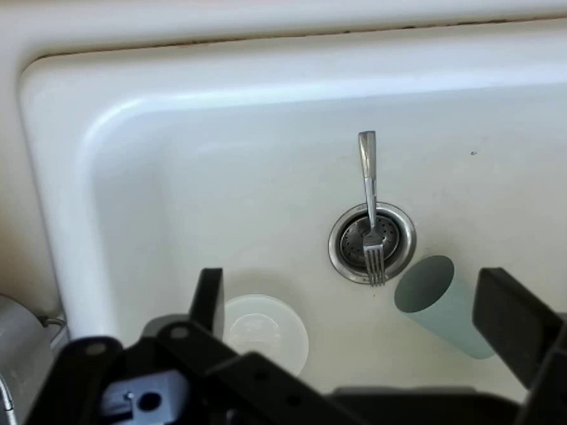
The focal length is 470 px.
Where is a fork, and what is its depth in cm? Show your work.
Pixel: (374, 238)
Edge pixels: (368, 131), (374, 286)
Apparent size = √((374 − 368)² + (286 − 131)²) = 155 px
Real size ≈ 19.8 cm
Depth = focal length × real size / apparent size = 470 × 19.8 / 155 = 60.0 cm
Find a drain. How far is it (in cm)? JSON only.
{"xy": [351, 227], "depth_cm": 58.3}
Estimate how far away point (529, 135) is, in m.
0.542
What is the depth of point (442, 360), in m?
0.629
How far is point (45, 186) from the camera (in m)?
0.382
